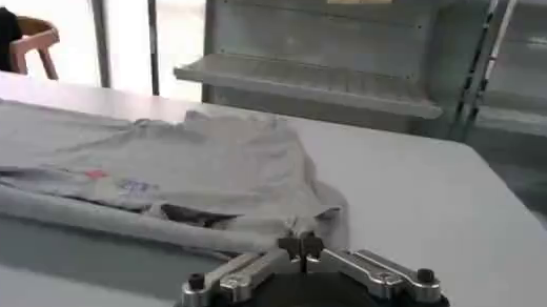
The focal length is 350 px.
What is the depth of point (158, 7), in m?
1.685
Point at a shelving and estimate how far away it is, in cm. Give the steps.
Location: (384, 94)
Opposite edges: (194, 64), (431, 101)
Size in pixels = √((431 - 194)² + (101 - 64)²) = 240 px
Actual size ≈ 85.2 cm
Depth = focal length · actual size / size in pixels = 350 · 85.2 / 240 = 124.2 cm
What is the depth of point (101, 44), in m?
1.818
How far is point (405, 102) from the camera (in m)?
1.137
